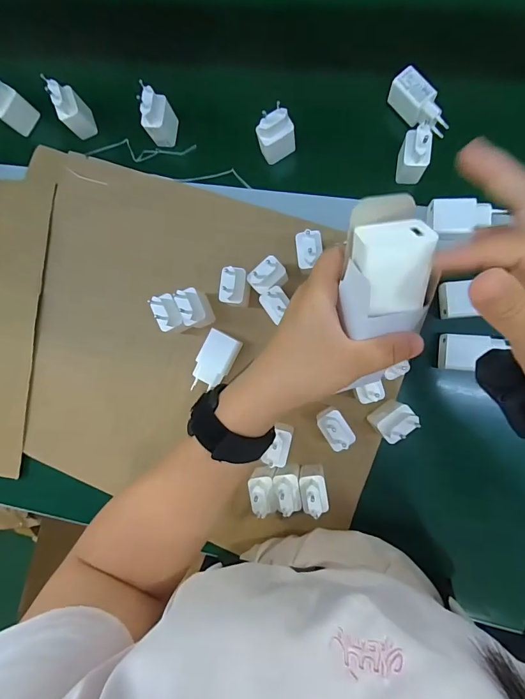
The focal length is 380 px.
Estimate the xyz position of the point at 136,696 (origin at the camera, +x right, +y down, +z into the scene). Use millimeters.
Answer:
(-53, 145, 157)

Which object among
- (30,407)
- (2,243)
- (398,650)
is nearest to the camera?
(398,650)

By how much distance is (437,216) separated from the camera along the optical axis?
16.10 inches

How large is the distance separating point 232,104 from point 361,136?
19.6cm

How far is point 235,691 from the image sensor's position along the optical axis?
0.160m

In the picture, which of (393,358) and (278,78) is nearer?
(393,358)

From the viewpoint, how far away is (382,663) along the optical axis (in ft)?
0.613

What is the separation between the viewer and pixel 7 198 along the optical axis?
0.536 m

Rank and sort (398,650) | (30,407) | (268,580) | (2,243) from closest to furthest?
(398,650), (268,580), (30,407), (2,243)

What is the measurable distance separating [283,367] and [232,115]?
469mm

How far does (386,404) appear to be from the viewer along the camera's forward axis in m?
0.435

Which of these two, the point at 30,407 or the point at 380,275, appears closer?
the point at 380,275

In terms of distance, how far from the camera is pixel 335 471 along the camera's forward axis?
445 mm

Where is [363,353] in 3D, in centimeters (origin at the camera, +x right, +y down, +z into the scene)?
(6.1, 0.3, 22.7)

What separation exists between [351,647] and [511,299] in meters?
0.191

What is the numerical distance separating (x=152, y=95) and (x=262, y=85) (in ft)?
0.603

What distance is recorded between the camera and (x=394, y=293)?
0.688ft

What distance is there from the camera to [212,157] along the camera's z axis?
549 mm

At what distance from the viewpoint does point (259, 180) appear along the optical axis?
0.555 m

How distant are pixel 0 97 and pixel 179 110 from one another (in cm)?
21.8

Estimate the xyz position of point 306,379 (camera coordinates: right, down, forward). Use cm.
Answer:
(2.7, 1.8, 23.0)

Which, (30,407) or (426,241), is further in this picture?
(30,407)

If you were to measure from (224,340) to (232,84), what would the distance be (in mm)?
376
